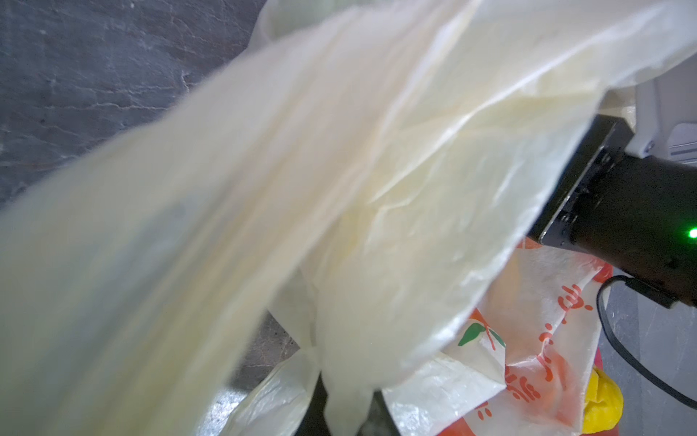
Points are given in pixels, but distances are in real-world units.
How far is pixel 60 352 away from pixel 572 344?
0.283 meters

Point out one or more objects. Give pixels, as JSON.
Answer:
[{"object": "plastic bag", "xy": [340, 189]}]

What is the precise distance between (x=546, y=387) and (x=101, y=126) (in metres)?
0.289

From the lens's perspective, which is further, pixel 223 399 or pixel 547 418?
pixel 547 418

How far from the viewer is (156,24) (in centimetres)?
12.5

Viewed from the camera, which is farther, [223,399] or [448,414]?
[223,399]

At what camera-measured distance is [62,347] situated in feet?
0.340

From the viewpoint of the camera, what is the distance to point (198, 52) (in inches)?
5.25

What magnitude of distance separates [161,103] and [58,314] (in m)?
0.098

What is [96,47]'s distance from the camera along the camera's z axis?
0.112 meters

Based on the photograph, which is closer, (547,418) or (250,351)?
(250,351)

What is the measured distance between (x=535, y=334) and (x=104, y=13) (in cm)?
30.1

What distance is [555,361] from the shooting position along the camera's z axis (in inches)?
6.50

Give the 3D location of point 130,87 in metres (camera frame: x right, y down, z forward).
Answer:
(-0.105, -0.054, 0.117)

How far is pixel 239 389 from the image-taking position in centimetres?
12.9

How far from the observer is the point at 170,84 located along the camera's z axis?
0.125 meters

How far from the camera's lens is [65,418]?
101 millimetres

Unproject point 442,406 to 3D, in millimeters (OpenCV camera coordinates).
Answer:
(37, 74, 97)
